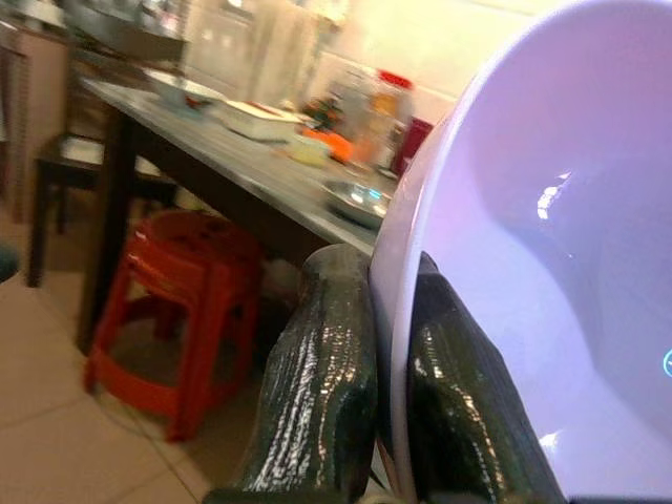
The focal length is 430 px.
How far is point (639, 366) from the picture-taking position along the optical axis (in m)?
0.139

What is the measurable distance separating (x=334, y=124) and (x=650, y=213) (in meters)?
1.124

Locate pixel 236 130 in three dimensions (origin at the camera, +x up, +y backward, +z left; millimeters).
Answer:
(251, -928, 210)

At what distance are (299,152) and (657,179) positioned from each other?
789mm

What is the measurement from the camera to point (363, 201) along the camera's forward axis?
0.716m

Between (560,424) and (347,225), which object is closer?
(560,424)

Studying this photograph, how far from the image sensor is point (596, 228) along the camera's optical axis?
0.136 meters

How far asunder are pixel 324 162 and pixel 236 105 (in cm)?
22.9

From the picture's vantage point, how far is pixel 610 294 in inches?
5.50

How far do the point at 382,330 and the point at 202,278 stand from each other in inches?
34.26

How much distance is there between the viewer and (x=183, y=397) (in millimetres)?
963

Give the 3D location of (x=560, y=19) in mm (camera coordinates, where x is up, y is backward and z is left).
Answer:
(36, -68, -36)

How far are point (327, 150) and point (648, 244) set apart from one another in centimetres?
80.1

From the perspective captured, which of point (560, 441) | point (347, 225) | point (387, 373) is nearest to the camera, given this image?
point (387, 373)

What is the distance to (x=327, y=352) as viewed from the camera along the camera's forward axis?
5.9cm

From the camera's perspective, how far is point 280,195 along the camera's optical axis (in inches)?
24.29

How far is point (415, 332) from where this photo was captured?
6.3cm

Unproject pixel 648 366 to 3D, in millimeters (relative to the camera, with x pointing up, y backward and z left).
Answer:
(-40, -139, -103)

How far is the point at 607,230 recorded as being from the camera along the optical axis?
0.447 feet

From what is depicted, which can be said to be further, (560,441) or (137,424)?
(137,424)

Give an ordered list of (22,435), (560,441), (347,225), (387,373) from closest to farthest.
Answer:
(387,373), (560,441), (347,225), (22,435)

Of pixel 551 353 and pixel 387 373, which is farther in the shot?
pixel 551 353

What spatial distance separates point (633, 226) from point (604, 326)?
3.4 cm
